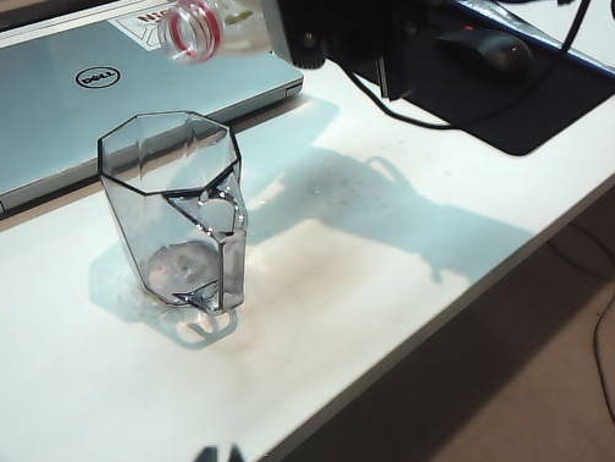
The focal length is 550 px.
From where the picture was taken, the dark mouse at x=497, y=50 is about 56 centimeters away.
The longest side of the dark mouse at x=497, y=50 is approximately 10 centimeters.
